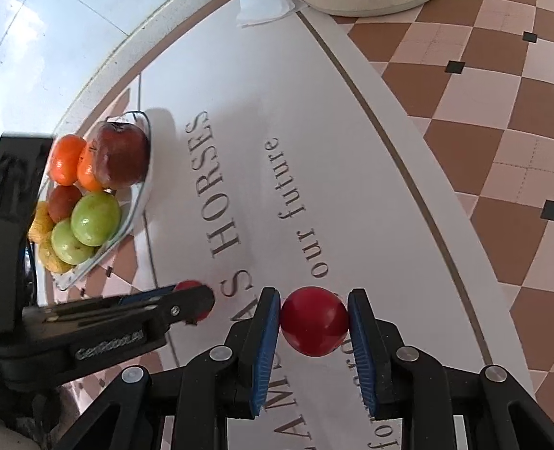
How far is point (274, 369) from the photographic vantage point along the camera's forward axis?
0.189 metres

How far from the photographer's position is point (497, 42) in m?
0.149

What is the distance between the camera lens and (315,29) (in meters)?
0.230

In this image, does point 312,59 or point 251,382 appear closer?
point 251,382

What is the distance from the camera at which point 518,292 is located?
12.6cm

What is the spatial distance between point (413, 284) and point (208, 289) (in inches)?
5.21

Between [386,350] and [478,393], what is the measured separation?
0.099 feet

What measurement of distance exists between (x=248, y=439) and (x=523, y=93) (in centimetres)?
32.7

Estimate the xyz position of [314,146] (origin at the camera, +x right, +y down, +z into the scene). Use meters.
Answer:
(0.026, -0.056, 0.207)

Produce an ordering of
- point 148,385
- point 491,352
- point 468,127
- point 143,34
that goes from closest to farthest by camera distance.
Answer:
point 148,385
point 491,352
point 468,127
point 143,34

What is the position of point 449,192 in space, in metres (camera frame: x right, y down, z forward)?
(0.103, -0.019, 0.157)

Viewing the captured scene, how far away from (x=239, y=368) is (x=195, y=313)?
0.117m

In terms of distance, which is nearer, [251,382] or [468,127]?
[251,382]

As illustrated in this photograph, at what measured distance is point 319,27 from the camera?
22.9cm

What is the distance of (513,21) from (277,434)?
377 mm

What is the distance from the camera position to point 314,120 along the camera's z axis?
21.1cm

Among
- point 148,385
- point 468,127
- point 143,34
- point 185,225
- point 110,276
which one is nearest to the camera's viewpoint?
point 148,385

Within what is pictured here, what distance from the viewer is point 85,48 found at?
0.327m

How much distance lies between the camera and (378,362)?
0.071 m

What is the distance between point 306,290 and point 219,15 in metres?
0.363

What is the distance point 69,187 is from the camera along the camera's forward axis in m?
0.322

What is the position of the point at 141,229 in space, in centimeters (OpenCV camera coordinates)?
(-14.0, 0.5, 28.3)

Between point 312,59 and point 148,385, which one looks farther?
point 312,59
